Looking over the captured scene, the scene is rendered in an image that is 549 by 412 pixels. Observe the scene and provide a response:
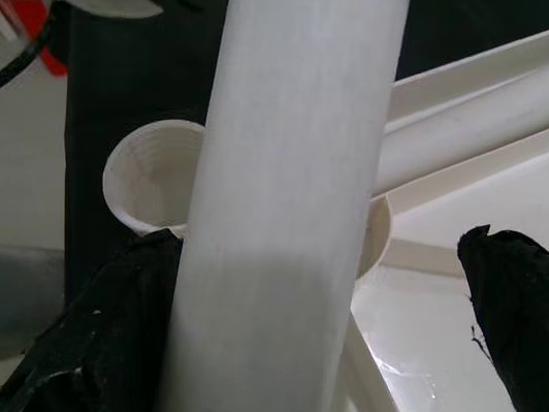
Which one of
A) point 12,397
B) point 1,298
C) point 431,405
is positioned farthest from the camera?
point 1,298

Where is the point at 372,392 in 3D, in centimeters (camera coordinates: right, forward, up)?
(4.2, 17.9, -8.1)

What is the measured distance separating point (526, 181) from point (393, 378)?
0.13 metres

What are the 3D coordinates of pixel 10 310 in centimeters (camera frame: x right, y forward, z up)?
(-22.5, 36.2, -8.9)

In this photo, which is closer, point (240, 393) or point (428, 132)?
point (240, 393)

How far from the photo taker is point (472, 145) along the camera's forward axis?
202 millimetres

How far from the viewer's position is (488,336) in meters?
0.09

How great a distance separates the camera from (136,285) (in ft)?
0.25

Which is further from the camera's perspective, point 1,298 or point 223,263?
point 1,298

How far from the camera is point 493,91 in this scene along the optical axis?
0.21 meters

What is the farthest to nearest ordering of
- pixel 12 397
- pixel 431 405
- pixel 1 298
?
pixel 1 298, pixel 431 405, pixel 12 397

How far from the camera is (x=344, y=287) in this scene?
74 millimetres

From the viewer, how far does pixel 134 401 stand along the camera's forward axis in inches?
2.76

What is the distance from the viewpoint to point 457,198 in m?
0.21

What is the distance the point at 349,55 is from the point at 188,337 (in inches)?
2.28

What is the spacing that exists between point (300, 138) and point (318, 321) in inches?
1.23

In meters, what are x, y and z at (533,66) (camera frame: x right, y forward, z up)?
(0.157, 0.244, 0.085)

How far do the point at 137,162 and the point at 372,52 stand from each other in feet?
0.54

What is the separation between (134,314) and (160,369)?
1.3 cm

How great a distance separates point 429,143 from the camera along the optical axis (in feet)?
0.65

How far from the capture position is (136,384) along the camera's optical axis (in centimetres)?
7.1

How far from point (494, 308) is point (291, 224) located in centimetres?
4.8
